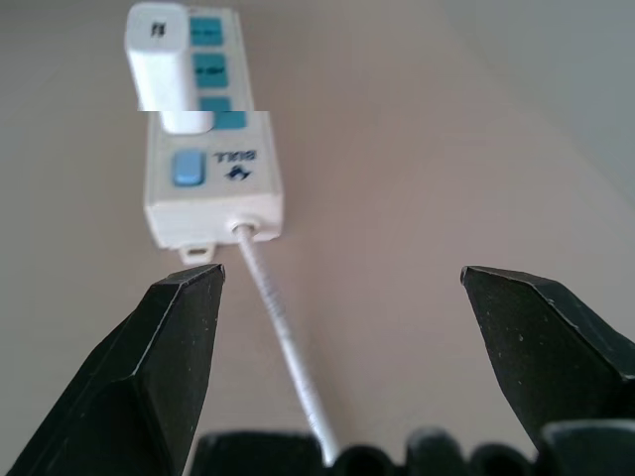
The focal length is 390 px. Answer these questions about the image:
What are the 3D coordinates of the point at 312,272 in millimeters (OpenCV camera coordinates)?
(0, 17, 198)

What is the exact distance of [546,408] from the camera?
0.069 meters

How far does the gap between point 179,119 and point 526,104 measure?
0.270 m

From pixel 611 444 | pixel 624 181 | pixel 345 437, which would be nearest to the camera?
pixel 611 444

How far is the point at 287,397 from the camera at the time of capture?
0.532 feet

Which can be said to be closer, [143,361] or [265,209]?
[143,361]

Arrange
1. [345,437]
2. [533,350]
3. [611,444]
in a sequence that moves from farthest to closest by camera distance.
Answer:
1. [345,437]
2. [533,350]
3. [611,444]

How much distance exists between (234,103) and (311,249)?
86mm

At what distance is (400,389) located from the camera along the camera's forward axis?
0.172m

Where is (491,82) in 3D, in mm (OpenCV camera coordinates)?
(146, -127, 316)

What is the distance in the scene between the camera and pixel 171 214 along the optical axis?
166 mm

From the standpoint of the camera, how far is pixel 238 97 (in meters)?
0.207

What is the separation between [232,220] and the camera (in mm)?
178

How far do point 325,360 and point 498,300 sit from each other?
10.0cm

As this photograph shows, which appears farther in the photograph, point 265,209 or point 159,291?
point 265,209

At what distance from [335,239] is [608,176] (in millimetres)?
208

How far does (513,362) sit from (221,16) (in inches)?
10.13

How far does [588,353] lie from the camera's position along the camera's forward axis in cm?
6.1

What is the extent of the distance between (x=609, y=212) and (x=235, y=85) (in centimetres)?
24.6

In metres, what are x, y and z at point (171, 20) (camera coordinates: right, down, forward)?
(-0.052, -0.081, 0.144)

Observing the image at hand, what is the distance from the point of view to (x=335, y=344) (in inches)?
7.00

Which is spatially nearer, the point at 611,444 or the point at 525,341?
the point at 611,444

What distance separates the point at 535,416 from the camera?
71 millimetres
